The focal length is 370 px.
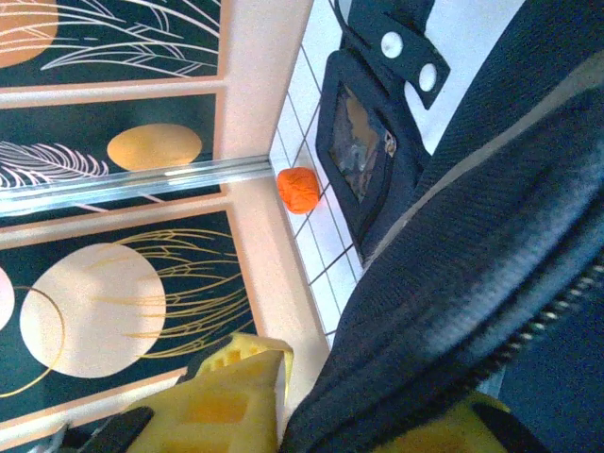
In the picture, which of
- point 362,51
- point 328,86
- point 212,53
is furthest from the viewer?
point 212,53

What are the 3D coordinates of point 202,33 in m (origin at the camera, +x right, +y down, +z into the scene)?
(-0.143, -0.284, 0.534)

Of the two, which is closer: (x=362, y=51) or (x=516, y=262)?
(x=516, y=262)

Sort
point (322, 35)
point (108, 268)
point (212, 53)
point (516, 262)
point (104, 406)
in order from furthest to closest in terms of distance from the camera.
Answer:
point (108, 268), point (104, 406), point (212, 53), point (322, 35), point (516, 262)

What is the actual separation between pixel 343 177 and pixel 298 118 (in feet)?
0.99

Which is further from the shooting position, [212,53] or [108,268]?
[108,268]

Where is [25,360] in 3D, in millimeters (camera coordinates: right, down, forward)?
(-487, 230, 651)

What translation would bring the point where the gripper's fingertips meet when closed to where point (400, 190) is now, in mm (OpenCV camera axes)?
(65, -62, 158)

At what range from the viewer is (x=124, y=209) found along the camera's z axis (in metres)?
0.79

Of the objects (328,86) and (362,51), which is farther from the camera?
(328,86)

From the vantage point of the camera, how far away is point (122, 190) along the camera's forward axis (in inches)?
30.95

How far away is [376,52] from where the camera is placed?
9.25 inches

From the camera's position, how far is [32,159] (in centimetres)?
66.0

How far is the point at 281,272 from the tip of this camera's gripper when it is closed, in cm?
72.8

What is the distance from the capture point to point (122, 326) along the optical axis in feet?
2.32

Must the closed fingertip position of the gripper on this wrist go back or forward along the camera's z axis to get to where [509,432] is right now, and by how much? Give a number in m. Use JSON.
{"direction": "back", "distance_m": 0.038}

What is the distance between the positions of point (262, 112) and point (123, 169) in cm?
31.4

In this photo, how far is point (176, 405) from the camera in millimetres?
65

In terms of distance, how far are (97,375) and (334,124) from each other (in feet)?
2.06

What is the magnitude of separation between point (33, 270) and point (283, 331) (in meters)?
0.50

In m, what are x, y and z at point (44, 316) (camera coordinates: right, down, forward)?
(-0.475, 0.159, 0.682)

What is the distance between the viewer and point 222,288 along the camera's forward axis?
78.0 centimetres

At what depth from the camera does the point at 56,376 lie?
2.143 ft

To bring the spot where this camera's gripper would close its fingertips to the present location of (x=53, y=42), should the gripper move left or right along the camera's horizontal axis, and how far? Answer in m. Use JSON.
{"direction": "left", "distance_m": 0.326}

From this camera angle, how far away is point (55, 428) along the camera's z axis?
62.6 centimetres

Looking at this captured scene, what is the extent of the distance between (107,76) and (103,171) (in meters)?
0.26

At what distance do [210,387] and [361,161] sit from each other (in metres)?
0.26
